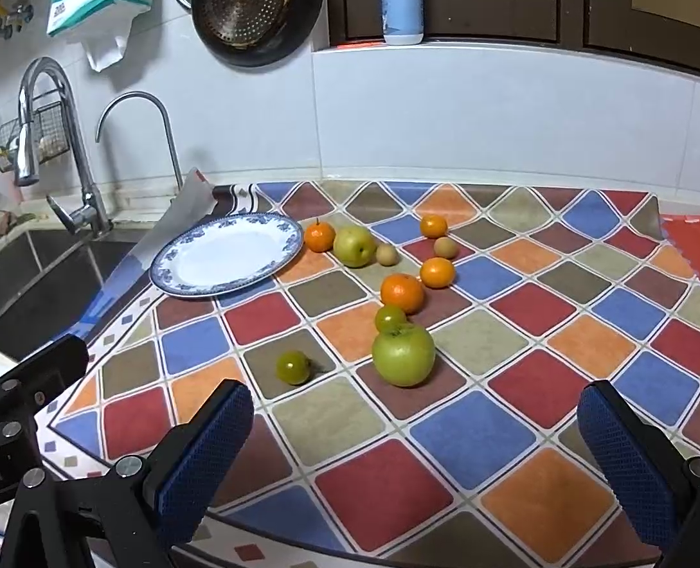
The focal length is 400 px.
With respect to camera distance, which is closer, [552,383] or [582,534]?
[582,534]

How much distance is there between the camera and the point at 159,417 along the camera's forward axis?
30.4 centimetres

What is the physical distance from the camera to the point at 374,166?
60.2 centimetres

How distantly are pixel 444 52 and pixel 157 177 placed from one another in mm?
598

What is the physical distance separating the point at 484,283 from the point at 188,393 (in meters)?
0.325

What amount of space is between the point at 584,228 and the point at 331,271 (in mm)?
364

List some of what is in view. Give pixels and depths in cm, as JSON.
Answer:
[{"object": "blue-rimmed white plate", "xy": [228, 253], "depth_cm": 53.3}, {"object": "yellow-green apple", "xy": [355, 245], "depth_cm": 44.9}, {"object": "green apple", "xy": [403, 354], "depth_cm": 29.3}]

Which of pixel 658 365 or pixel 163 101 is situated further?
pixel 163 101

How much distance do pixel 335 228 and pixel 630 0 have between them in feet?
1.966

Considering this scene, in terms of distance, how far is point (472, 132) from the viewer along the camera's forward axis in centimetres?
52.9

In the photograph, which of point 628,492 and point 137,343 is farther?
point 137,343

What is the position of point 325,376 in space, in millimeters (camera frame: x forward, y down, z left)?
(332, 79, 22)

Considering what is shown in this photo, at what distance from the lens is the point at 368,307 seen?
405 mm

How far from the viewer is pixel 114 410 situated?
31.1 cm

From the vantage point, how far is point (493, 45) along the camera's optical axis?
1.531 feet

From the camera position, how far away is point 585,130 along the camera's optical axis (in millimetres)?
472

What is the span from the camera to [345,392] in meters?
0.315

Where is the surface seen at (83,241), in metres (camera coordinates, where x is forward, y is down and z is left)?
(0.711, -0.079, 0.582)
